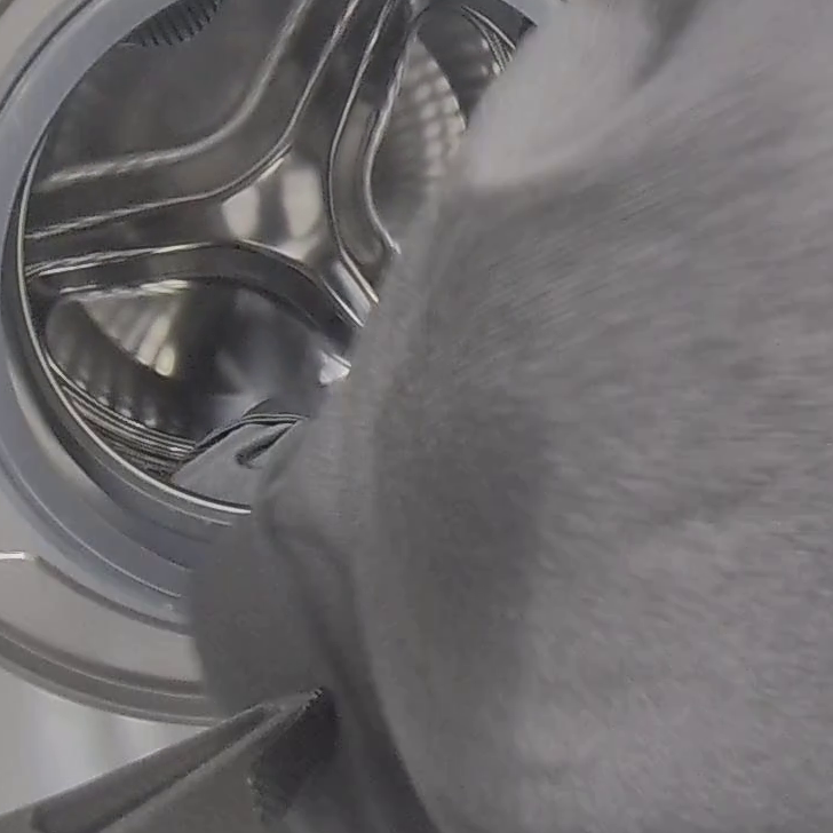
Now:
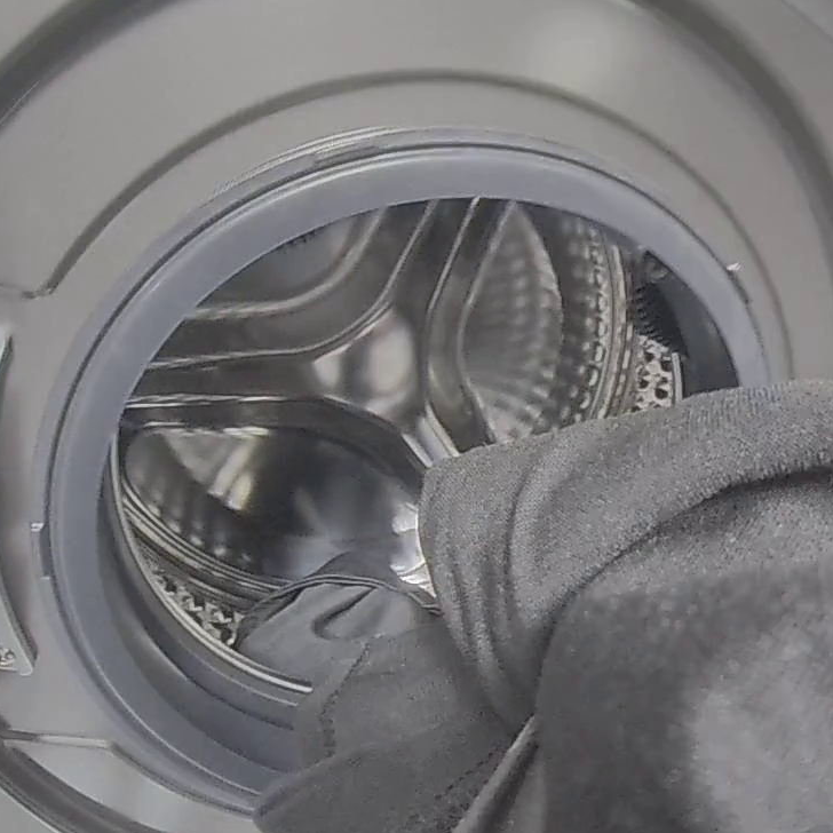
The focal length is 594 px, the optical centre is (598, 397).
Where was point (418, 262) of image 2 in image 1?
[320, 104]
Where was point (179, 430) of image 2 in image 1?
[97, 294]
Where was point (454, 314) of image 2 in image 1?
[362, 151]
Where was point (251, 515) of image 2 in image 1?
[176, 380]
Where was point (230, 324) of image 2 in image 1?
[138, 174]
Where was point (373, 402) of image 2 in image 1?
[287, 245]
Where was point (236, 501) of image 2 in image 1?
[161, 369]
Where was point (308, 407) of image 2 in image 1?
[223, 254]
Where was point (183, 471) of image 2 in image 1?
[107, 342]
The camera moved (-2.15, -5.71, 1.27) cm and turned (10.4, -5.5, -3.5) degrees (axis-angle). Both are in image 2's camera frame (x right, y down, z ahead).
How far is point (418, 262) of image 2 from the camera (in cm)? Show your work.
In image 1: (320, 104)
Lens distortion: too large to triangulate
Estimated depth ≈ 45.6 cm
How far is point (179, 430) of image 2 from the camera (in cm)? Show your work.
In image 1: (97, 294)
Lens distortion: too large to triangulate
Estimated depth ≈ 42.6 cm
